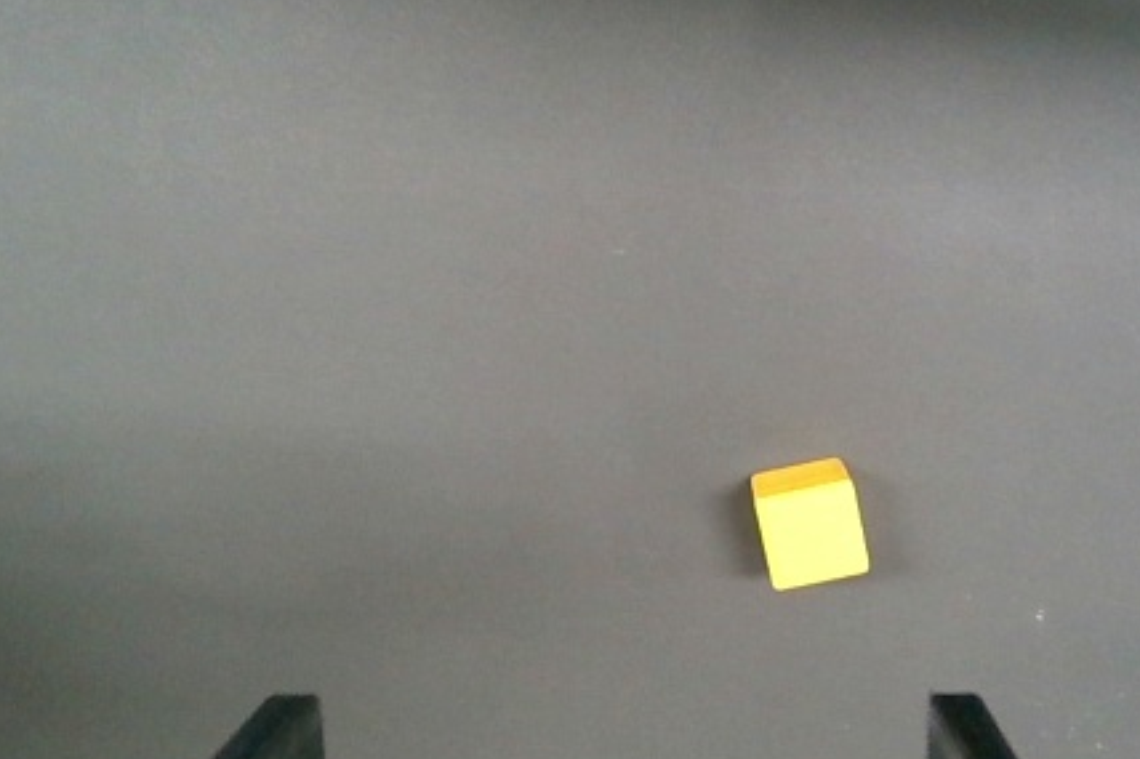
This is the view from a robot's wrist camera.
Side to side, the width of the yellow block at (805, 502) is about 49 mm.
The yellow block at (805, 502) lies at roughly 516 mm from the camera.
